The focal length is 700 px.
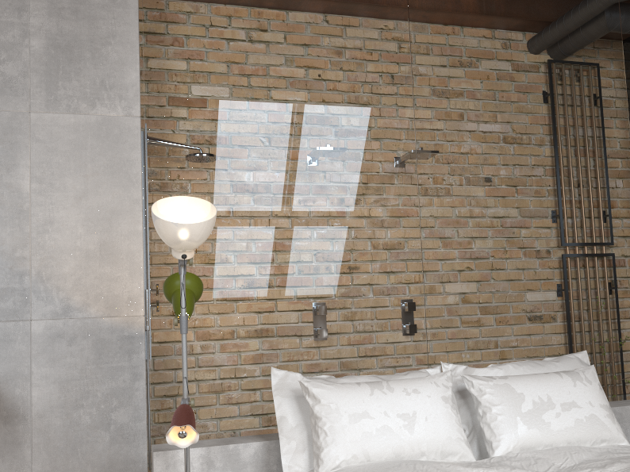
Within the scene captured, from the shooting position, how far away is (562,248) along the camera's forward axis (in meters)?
3.96

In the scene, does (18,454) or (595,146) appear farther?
(595,146)

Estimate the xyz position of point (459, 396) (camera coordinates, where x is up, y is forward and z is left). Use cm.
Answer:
(-77, 335, -69)

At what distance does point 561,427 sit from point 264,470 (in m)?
1.35

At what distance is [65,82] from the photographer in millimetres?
3992

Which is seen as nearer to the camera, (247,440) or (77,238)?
(247,440)

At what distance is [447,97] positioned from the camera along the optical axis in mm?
3889

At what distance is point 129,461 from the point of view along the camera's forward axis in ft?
12.5

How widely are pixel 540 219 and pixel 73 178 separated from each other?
261cm

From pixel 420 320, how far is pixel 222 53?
1.71 metres

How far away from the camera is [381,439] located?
2.88 m

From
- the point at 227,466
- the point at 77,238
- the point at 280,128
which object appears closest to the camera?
the point at 227,466

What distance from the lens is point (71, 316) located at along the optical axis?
3.84 metres

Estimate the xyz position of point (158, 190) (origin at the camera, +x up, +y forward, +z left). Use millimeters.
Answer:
(216, 3416, 749)

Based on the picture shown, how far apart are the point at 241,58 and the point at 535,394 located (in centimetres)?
218

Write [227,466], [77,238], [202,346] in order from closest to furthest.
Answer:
1. [227,466]
2. [202,346]
3. [77,238]

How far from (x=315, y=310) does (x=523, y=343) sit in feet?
3.93

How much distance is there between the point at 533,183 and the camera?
13.0 feet

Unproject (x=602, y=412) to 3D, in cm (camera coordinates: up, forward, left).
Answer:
(-82, 320, -134)

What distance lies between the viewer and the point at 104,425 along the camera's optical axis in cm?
381

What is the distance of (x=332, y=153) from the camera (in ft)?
12.0

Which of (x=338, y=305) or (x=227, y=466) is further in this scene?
(x=338, y=305)

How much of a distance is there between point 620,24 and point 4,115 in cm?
361
